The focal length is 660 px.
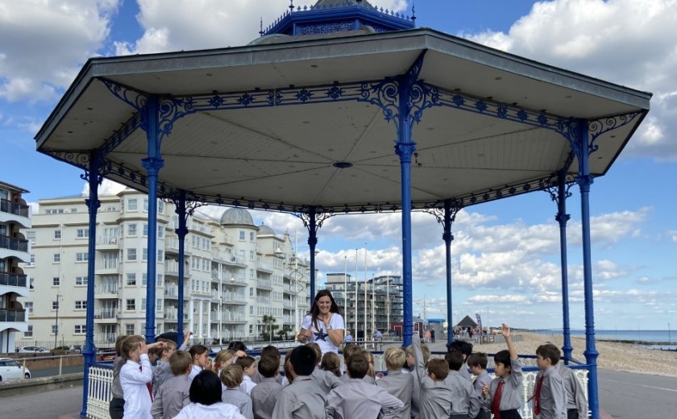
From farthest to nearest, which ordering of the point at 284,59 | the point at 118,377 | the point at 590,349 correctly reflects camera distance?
the point at 590,349
the point at 284,59
the point at 118,377

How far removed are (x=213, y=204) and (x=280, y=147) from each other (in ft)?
21.6

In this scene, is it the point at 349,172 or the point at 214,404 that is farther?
the point at 349,172

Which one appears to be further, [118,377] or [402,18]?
[402,18]

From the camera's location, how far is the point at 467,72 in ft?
39.6

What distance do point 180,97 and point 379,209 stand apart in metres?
13.0

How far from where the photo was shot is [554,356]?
796 cm

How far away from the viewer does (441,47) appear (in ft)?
36.3

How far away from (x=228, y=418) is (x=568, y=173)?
17.2 m

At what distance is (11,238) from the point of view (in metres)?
58.7

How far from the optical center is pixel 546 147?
17.5m

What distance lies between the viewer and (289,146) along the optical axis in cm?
1772

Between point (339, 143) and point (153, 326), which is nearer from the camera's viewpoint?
point (153, 326)

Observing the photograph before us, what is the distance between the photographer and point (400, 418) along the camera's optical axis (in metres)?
6.70

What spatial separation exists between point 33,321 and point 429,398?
259 ft

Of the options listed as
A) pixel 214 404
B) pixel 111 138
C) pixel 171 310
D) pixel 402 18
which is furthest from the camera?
pixel 171 310

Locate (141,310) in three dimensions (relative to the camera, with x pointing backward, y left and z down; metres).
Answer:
(-71.62, 21.38, 10.98)

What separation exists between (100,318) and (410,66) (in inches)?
2695

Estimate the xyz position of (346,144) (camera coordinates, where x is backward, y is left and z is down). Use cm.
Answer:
(-1762, -23, -173)

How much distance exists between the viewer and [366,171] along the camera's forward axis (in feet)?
67.0

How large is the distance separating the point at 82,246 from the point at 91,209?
65.6 m

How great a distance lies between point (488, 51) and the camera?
11.5 metres

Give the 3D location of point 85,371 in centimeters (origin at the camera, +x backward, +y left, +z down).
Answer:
(-1495, 572, 366)
